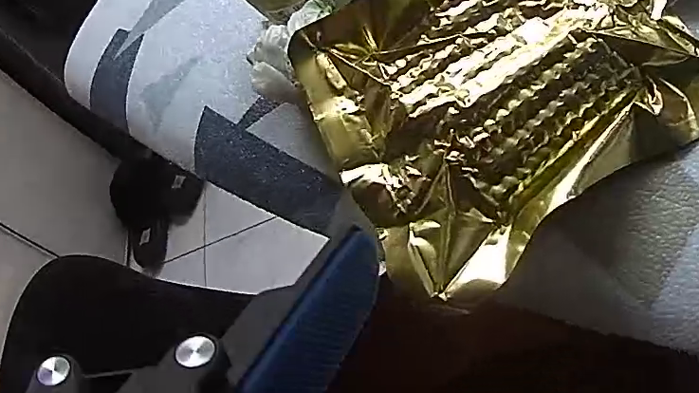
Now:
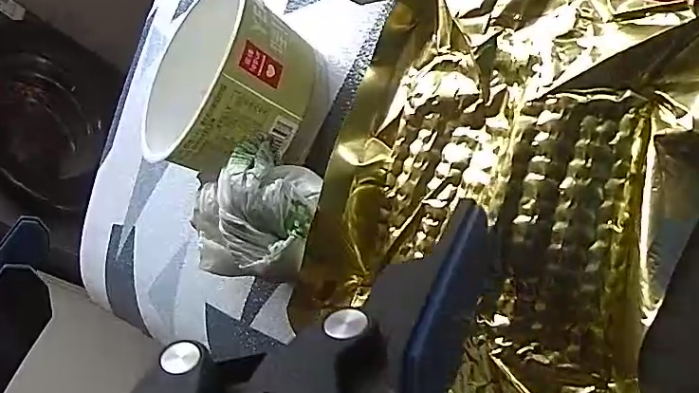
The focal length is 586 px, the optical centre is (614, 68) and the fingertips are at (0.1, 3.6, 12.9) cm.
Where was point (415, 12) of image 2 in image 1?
out of view
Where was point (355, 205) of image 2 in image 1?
[395, 45]
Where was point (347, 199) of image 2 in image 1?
[391, 40]
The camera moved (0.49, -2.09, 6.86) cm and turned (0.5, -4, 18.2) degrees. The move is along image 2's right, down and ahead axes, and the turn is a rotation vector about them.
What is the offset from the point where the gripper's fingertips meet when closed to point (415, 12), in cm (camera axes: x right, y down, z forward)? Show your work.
Same point in image 1: out of view, so can't triangulate
Depth ~ 15.3 cm
Right of the camera ~ -5.4 cm
Down from the camera ~ -1.5 cm
From the fingertips = (right, down, depth) - fingertips = (-5.4, -1.5, 15.3) - (0.1, 3.6, 12.9) = (-5.5, -5.1, 2.4) cm
Is that point where the fingertips would close? no
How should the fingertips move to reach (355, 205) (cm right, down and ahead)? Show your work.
Same point in image 1: (395, 45)
Lens distortion: too large to triangulate
Depth ~ 13.9 cm
Right of the camera ~ -6.7 cm
Down from the camera ~ 3.6 cm
From the fingertips = (right, down, depth) - fingertips = (-6.7, 3.6, 13.9) - (0.1, 3.6, 12.9) = (-6.8, 0.0, 1.0) cm
Is that point where the fingertips would close? no
